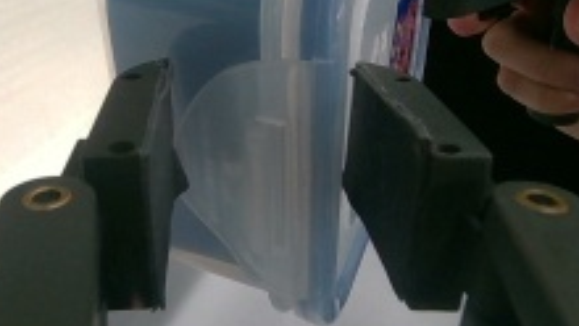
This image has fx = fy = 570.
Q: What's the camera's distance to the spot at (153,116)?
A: 4in
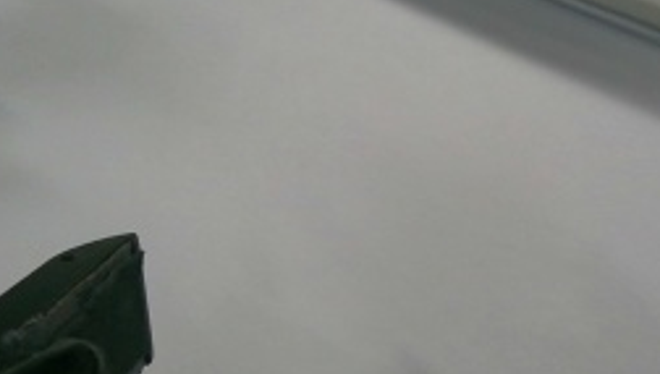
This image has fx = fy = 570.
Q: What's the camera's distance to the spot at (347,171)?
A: 8in
